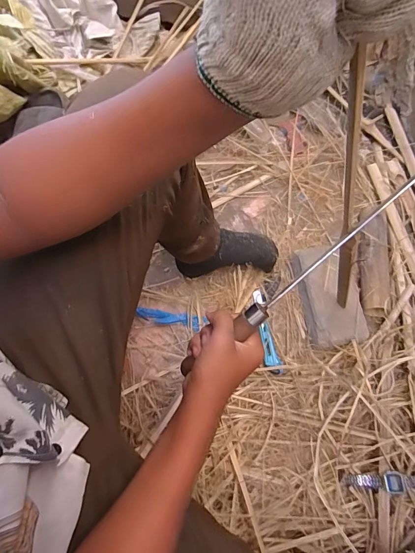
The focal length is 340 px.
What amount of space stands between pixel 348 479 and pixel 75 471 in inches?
20.08

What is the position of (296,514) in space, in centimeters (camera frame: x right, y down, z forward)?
(15.3, 41.2, 59.5)

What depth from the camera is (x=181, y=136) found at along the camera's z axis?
0.698 feet

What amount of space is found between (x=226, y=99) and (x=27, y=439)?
0.859 feet

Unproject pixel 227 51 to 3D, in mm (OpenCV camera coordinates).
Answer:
(10, -105, 161)

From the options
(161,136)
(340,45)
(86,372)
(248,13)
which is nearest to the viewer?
(248,13)

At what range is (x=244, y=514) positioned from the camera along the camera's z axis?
1.938ft

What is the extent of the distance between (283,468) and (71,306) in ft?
1.65

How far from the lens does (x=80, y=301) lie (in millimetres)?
345

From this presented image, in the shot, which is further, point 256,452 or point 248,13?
point 256,452

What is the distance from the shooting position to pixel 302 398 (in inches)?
25.78

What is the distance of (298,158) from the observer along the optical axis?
85.1 cm

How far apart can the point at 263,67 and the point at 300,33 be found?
19 millimetres

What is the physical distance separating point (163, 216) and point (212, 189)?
1.576ft

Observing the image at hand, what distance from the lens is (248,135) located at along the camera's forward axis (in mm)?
837

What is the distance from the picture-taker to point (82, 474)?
320 millimetres

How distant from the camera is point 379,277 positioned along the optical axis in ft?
2.36

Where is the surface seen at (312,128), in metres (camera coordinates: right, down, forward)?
(0.268, -0.376, 0.875)

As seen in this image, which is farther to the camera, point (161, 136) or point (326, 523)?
point (326, 523)

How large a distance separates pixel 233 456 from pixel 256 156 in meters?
0.67

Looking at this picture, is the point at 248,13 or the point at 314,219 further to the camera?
the point at 314,219

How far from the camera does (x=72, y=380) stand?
35.1 cm

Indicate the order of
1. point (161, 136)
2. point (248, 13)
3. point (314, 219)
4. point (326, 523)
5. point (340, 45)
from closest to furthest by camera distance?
point (248, 13), point (340, 45), point (161, 136), point (326, 523), point (314, 219)
